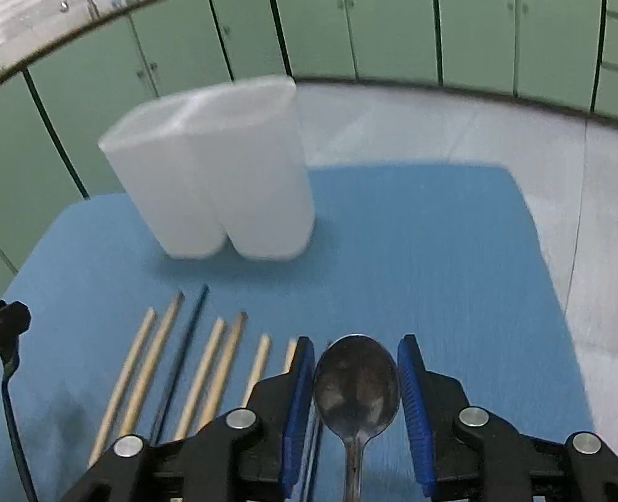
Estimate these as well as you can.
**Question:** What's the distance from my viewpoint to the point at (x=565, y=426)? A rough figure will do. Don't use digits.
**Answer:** Sixteen centimetres.

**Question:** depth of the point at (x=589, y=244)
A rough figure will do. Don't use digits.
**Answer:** Eighty-four centimetres.

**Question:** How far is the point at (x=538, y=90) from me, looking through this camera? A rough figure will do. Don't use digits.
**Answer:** One hundred thirty-four centimetres.

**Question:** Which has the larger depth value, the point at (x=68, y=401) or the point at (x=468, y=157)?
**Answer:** The point at (x=468, y=157).

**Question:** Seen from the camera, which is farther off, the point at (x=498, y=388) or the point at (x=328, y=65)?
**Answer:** The point at (x=328, y=65).

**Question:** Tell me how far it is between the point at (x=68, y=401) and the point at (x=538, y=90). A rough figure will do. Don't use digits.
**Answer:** One hundred eighty-two centimetres.

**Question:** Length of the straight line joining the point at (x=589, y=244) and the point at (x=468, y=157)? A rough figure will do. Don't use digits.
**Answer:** Fifty-six centimetres.

